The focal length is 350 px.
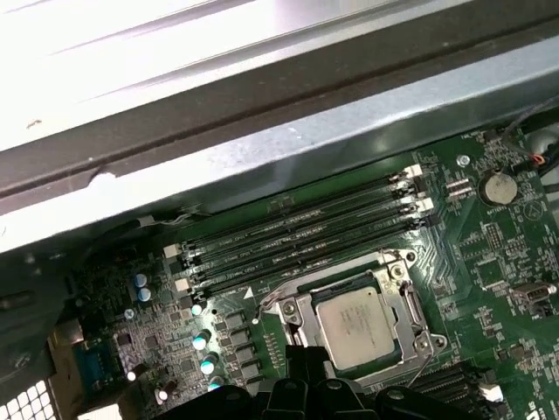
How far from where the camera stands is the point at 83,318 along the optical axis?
0.194m

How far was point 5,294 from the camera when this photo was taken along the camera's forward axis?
0.132 metres

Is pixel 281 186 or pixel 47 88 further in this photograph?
pixel 47 88

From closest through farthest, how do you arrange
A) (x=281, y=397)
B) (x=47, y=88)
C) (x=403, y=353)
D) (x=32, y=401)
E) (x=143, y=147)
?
(x=143, y=147) < (x=281, y=397) < (x=32, y=401) < (x=403, y=353) < (x=47, y=88)

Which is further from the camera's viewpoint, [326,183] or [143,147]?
[326,183]

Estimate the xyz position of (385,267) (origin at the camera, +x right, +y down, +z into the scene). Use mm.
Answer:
(64, 32, 208)

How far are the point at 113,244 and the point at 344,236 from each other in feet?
0.448

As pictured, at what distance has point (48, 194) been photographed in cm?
6.7

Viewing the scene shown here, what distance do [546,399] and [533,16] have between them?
0.788ft

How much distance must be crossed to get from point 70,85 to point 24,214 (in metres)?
0.225

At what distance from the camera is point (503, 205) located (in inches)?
8.45

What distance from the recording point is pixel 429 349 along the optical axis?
0.687 feet

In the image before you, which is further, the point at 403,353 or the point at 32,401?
the point at 403,353

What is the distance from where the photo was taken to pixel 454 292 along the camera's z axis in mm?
215

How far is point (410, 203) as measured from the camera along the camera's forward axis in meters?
0.209

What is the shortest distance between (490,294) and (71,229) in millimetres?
233

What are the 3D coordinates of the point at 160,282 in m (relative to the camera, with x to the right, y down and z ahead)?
(-0.074, 0.042, 0.214)

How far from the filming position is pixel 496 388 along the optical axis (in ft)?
0.636

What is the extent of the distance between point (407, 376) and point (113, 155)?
21.3cm

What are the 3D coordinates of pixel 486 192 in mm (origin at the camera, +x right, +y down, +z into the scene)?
(128, -13, 212)

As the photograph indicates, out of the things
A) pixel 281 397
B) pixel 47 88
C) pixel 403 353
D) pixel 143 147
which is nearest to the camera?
pixel 143 147

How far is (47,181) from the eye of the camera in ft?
0.218

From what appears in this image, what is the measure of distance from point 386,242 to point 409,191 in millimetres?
35
